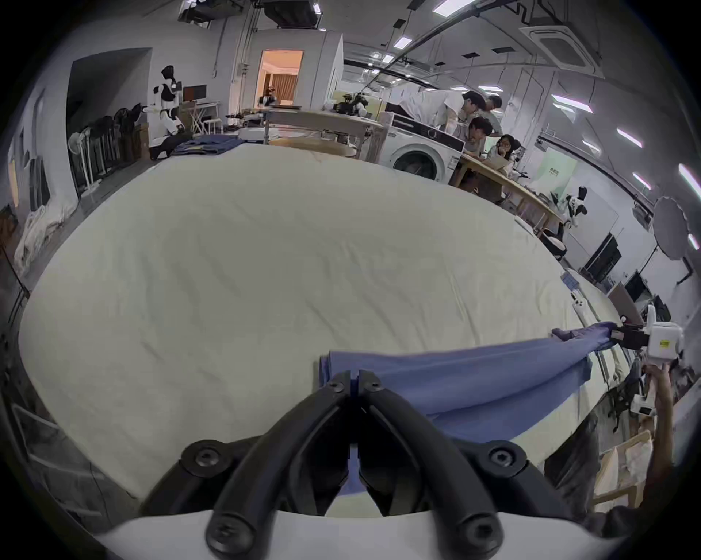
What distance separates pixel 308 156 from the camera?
2.414ft

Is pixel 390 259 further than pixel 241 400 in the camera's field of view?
Yes

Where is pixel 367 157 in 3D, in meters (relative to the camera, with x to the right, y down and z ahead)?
(0.139, -1.005, 1.505)

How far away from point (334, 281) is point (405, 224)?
267mm

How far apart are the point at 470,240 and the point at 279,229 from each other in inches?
19.36

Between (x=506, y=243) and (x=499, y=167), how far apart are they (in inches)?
70.32

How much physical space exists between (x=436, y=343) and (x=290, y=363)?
0.188 m

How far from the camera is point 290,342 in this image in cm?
21.5

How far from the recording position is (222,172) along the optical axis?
47.3 centimetres

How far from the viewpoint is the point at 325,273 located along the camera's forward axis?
29.8cm

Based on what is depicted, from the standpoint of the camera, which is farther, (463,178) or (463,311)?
(463,178)

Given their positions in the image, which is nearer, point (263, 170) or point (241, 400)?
point (241, 400)

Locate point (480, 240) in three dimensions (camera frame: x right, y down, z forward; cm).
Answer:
(38.9, -12.0, 54.0)

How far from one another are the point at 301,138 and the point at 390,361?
205.3cm

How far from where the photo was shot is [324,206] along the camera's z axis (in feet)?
1.432

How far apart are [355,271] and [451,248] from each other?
10.74 inches

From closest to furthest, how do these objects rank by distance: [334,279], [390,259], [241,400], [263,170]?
[241,400] → [334,279] → [390,259] → [263,170]

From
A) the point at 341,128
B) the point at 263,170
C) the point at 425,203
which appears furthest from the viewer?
the point at 341,128

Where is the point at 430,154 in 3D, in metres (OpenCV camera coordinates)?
(0.564, -0.902, 1.235)

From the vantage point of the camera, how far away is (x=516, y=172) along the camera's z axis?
2.996m

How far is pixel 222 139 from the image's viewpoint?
654 millimetres

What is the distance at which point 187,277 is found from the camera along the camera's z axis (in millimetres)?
228

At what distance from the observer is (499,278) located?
0.424 m
